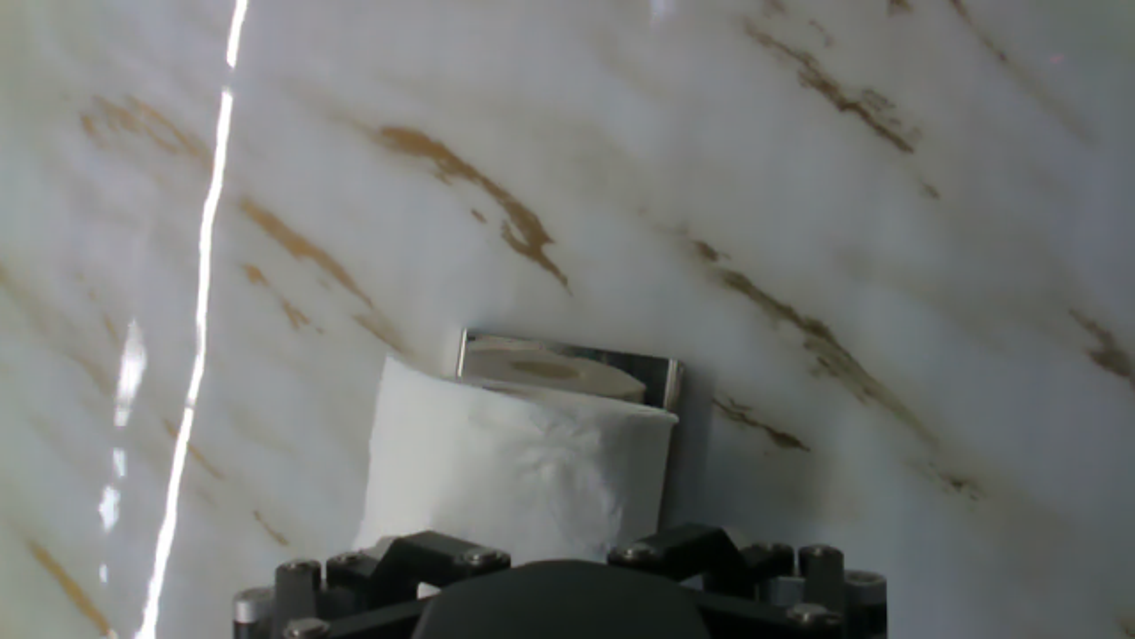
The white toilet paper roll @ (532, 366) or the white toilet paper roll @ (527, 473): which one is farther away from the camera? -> the white toilet paper roll @ (532, 366)
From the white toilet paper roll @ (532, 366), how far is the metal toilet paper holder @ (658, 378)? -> about 0.056 metres
